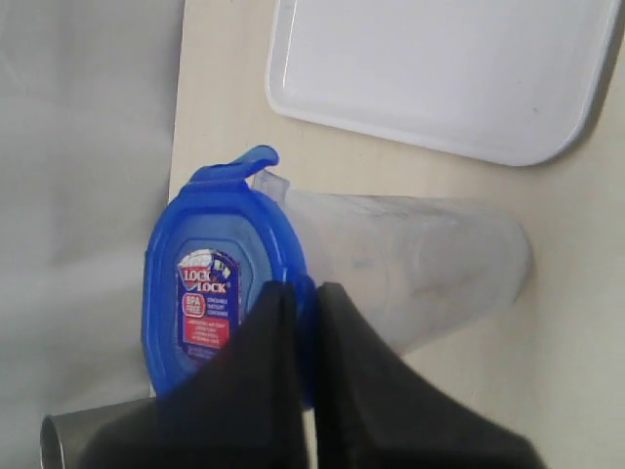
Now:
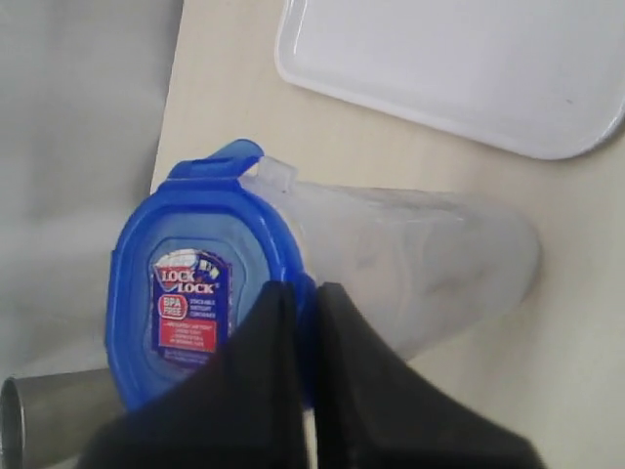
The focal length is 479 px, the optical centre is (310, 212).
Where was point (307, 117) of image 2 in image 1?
[300, 145]
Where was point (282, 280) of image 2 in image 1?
moved
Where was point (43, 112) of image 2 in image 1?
[60, 163]
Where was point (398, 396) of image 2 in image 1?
on the gripper
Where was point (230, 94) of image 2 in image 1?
[230, 129]
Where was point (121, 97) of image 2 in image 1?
[131, 141]
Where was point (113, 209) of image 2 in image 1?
[132, 247]
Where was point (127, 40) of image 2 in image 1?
[132, 88]
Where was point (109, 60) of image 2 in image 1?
[117, 108]
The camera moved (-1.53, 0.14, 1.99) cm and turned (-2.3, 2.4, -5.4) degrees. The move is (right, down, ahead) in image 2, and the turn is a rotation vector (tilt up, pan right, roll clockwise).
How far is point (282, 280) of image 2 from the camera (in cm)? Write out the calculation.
Match in image 1: it moved, so can't triangulate
Depth ≈ 11.8 cm
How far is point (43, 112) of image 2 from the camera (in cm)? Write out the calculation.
Match in image 1: (60, 163)
Lens distortion: small
Corrected for the turn = (60, 163) rotated by (2.3, -2.4, 5.4) degrees = (39, 117)
Shift in y = 117 - 112 = 5 px, too small to triangulate
Depth ≈ 48.8 cm
